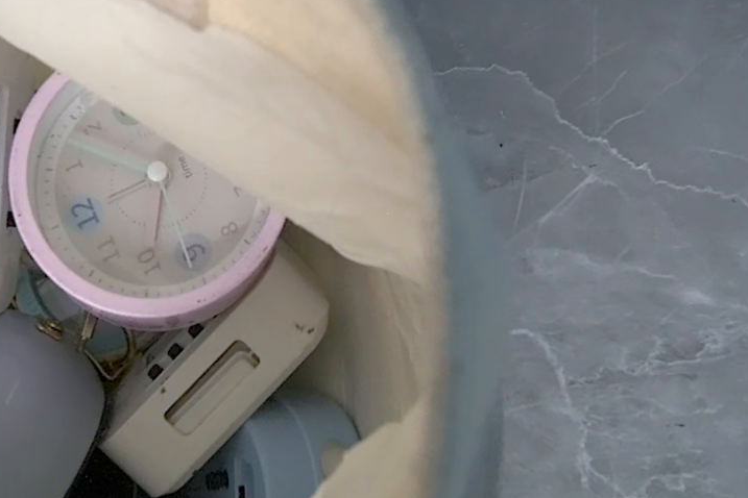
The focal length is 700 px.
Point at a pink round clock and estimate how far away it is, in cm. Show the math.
Pixel: (151, 239)
Opposite edges: (10, 150), (239, 295)
Size in the image = √((239 - 10)² + (295 - 150)²) = 271 px
True size ≈ 7.9 cm
Depth = focal length · true size / size in the image = 700 · 7.9 / 271 = 20.4 cm
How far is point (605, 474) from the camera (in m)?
0.285
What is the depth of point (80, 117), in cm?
21.9
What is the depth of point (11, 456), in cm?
21.4
